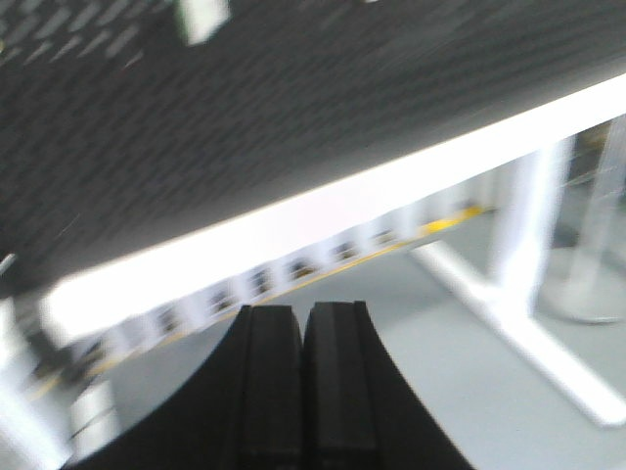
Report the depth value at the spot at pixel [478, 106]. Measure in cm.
44.6 cm from the camera.
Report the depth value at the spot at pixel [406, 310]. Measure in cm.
136.4 cm from the camera.
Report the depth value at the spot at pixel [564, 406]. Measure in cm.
109.8 cm from the camera.
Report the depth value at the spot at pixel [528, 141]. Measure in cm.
46.4 cm from the camera.
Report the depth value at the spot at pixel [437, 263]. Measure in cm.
146.8 cm from the camera.
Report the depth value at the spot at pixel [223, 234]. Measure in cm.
38.0 cm from the camera.
